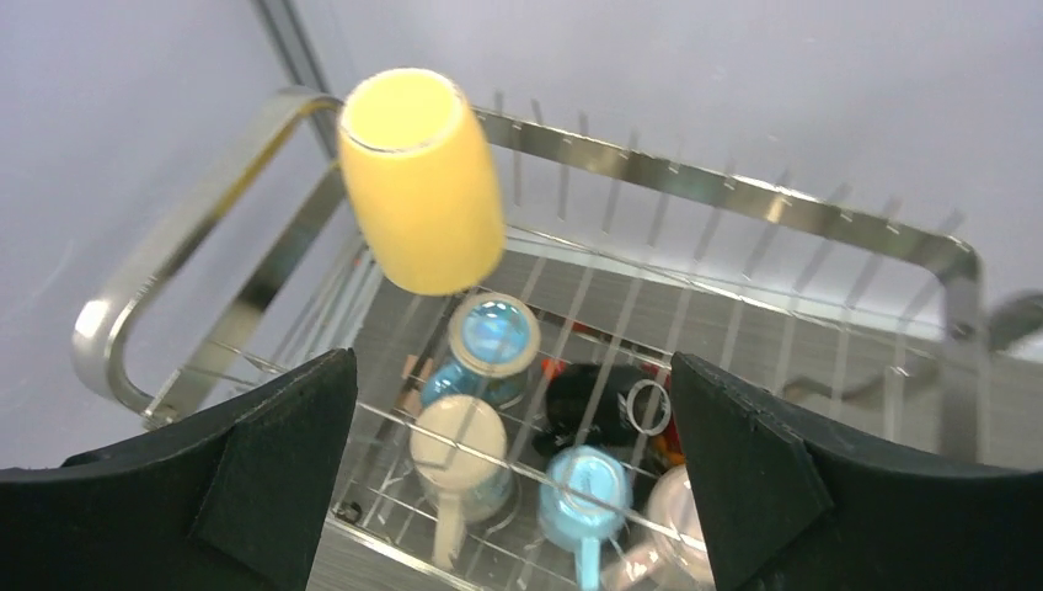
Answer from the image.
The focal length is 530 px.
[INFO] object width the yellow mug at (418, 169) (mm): 73
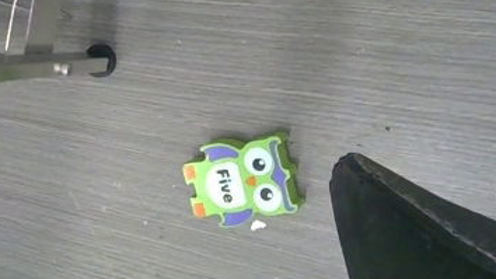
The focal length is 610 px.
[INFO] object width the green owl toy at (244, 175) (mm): 66
